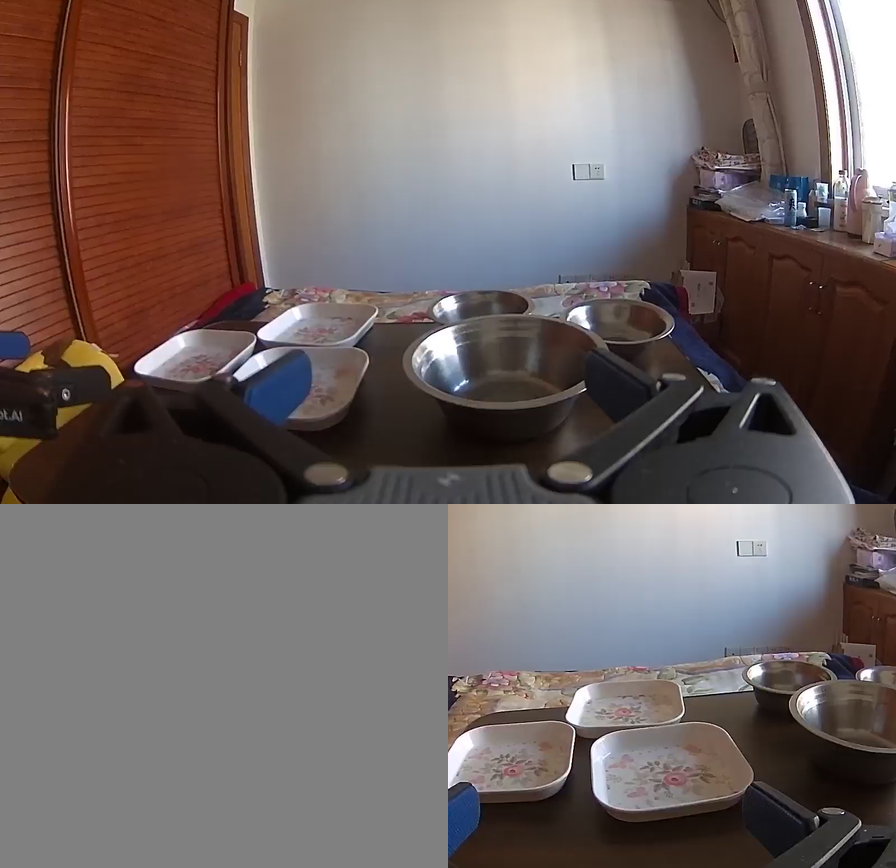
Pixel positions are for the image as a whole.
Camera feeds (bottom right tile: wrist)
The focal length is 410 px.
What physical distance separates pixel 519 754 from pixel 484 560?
1961 millimetres

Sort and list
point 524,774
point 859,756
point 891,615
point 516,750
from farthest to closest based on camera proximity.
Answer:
point 891,615
point 516,750
point 524,774
point 859,756

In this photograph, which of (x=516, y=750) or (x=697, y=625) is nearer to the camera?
(x=516, y=750)

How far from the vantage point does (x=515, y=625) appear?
216.9 cm

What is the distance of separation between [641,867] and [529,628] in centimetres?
209.8

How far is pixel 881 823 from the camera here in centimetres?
31.5

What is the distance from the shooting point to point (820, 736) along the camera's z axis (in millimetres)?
349

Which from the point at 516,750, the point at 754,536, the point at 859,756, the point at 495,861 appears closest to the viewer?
the point at 495,861

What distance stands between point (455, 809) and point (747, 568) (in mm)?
2270

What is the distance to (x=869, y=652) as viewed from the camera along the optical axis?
6.737 feet

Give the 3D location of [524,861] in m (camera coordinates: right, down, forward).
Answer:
(-0.113, 0.139, 0.287)

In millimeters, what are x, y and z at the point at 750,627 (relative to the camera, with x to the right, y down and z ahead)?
(455, -332, 2328)

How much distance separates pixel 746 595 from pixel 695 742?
1.937 meters

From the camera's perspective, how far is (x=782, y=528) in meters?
2.161

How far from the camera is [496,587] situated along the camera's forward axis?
208.6 cm

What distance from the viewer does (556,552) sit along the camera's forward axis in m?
2.072

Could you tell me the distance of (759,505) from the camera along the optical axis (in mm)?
2111

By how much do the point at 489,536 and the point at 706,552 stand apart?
1.200m

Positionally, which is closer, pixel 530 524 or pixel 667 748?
pixel 667 748

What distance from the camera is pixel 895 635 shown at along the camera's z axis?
6.007ft

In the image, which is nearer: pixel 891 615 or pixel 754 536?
pixel 891 615

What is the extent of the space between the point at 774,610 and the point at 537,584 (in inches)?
52.82

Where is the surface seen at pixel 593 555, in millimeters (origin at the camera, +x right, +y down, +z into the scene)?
(-410, -702, 2101)
